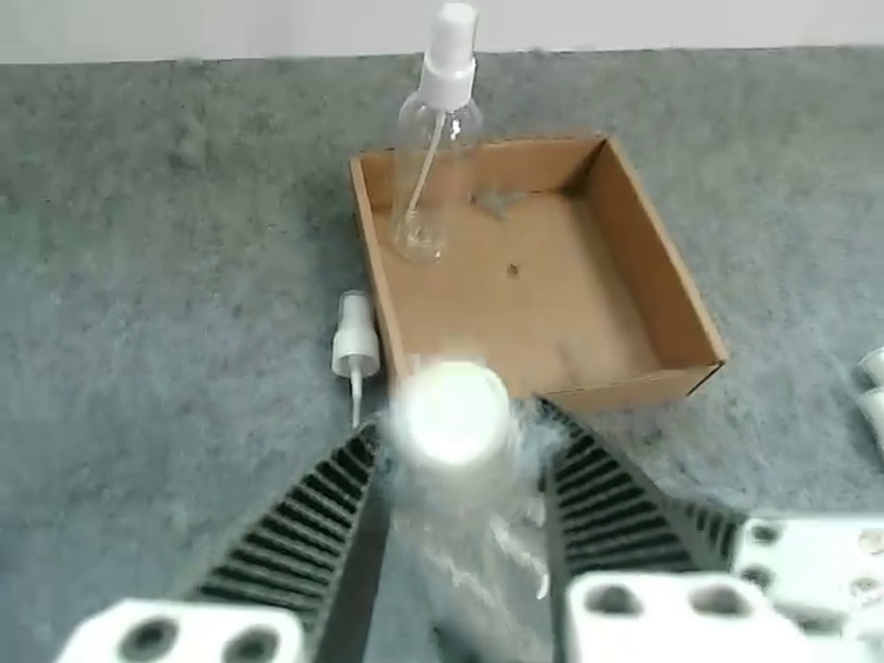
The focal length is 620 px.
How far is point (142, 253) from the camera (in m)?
0.401
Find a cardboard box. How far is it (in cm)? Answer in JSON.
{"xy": [629, 276], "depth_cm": 42.3}
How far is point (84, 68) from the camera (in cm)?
47.5
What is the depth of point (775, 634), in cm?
7.1
